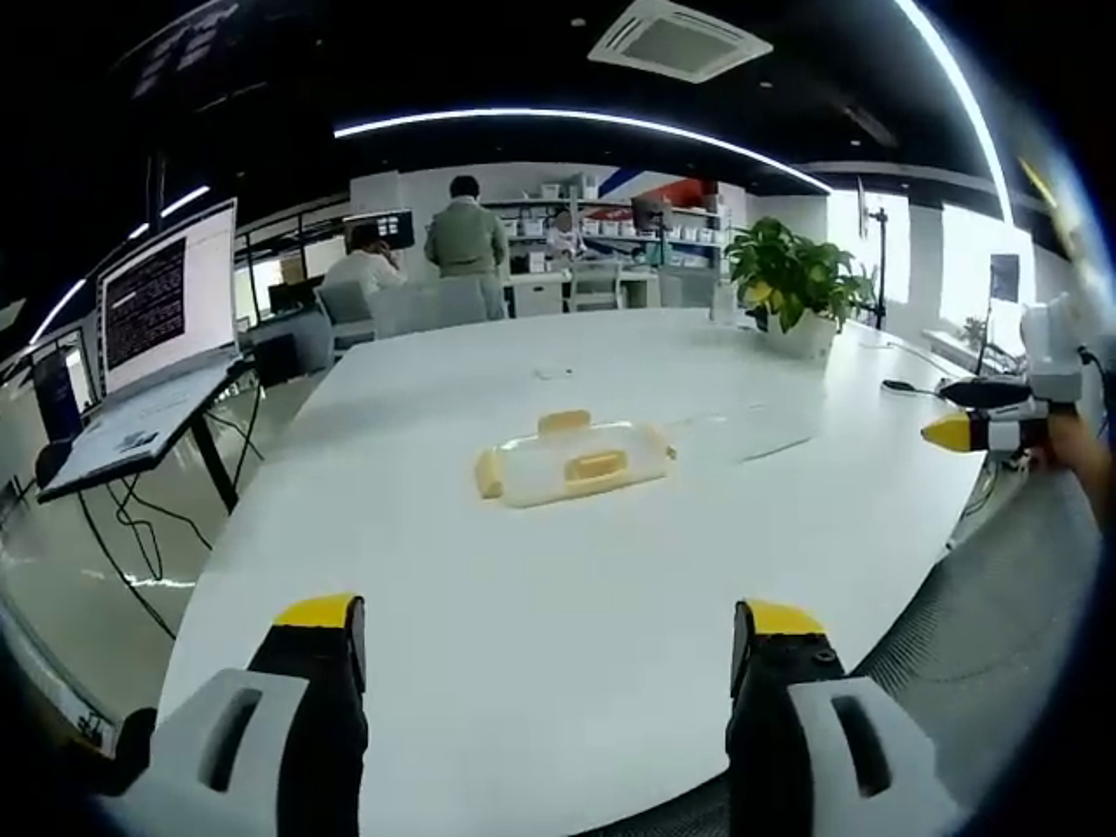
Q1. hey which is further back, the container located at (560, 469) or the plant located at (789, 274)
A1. It would be the plant.

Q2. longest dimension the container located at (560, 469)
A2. Around 8.4 inches long.

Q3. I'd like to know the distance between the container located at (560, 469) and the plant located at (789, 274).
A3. I'd say 27.7 inches.

